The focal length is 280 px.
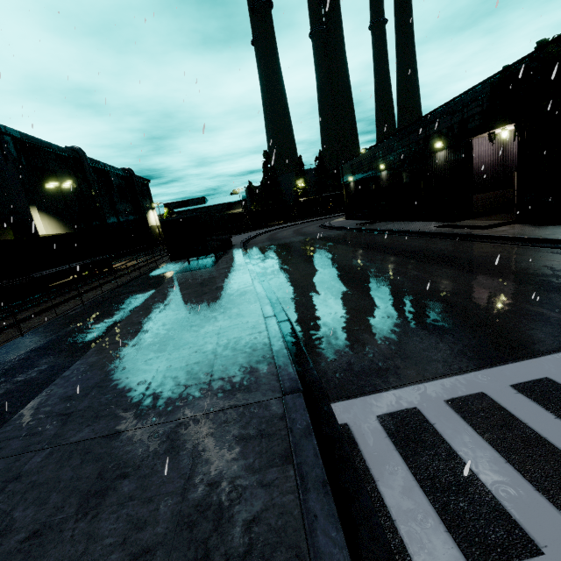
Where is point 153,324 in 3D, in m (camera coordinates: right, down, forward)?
(-4.16, 1.45, 9.21)

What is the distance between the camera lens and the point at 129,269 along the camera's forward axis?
2714 cm

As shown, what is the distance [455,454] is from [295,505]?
200 cm

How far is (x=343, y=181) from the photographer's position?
40938mm

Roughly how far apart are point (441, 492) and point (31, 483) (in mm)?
5024

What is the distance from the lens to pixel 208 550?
2561 millimetres

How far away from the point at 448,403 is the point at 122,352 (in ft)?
24.2

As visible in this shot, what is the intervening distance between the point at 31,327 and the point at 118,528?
503 inches

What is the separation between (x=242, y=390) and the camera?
4.83m

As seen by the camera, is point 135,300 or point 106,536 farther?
point 135,300

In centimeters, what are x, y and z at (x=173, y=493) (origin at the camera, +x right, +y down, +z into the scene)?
(-121, 241, 317)

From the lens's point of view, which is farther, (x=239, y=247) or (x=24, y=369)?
(x=239, y=247)

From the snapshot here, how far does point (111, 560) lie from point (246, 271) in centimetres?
1337

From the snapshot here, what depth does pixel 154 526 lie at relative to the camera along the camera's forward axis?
2852 millimetres

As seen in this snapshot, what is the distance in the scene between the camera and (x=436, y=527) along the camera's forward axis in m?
2.65

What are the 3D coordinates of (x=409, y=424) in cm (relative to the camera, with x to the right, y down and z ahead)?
(178, 198, 386)

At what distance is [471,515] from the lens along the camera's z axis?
269cm

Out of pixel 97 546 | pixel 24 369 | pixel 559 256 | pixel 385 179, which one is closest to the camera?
pixel 97 546

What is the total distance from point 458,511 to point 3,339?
582 inches

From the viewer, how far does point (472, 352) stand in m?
5.19

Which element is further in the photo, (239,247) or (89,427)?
(239,247)

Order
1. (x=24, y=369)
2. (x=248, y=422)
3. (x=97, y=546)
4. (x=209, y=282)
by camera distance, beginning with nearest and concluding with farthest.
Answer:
(x=97, y=546)
(x=248, y=422)
(x=24, y=369)
(x=209, y=282)

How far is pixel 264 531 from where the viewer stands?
8.63 feet
